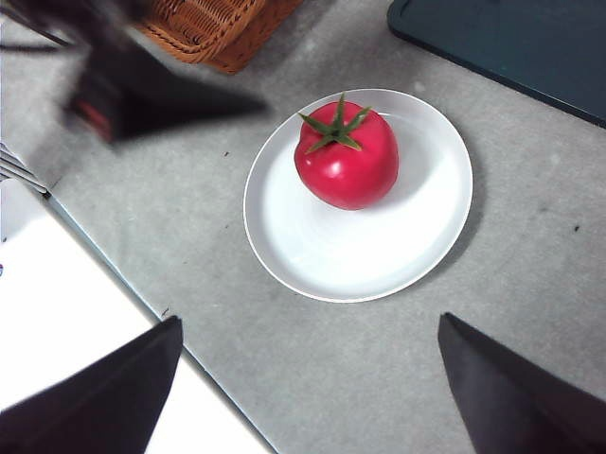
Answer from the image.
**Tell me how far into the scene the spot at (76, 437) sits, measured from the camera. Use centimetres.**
7.6cm.

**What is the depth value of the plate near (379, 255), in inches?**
13.0in.

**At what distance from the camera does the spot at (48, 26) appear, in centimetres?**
22.5cm.

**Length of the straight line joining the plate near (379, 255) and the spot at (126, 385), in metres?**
0.257m.

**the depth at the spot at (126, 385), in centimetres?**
9.2cm.

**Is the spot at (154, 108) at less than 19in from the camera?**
Yes.

